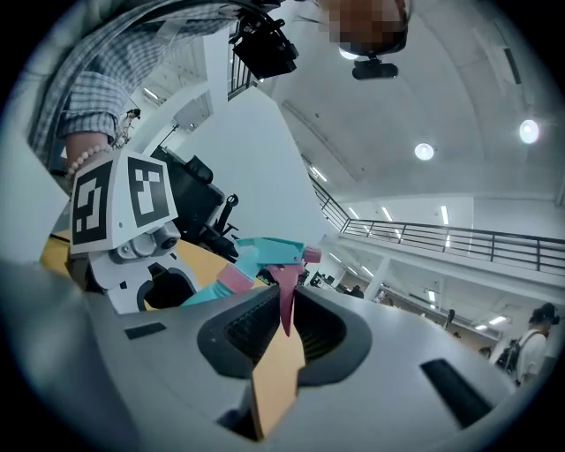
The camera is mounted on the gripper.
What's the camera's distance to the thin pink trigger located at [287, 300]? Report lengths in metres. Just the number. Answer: 0.100
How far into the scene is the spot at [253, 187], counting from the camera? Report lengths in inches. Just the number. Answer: 93.9
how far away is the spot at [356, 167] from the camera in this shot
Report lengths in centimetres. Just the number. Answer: 410.2
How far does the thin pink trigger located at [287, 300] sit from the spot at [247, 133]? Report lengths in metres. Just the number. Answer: 2.846
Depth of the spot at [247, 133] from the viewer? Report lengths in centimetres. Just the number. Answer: 221.7
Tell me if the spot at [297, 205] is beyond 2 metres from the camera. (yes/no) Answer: yes
